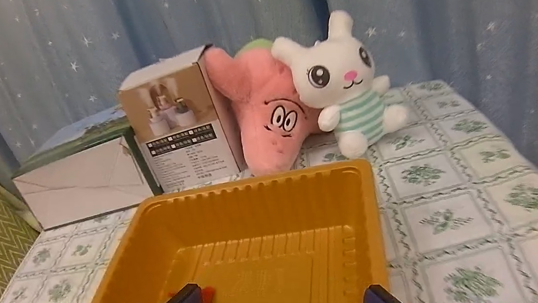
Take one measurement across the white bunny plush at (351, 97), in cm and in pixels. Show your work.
Physical span ≈ 15.4 cm
Edge pixels: (316, 42), (378, 139)
Span in the image = √((378 − 316)² + (139 − 42)²) = 115 px
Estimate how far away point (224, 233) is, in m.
0.42
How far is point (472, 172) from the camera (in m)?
0.40
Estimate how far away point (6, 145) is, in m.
1.10
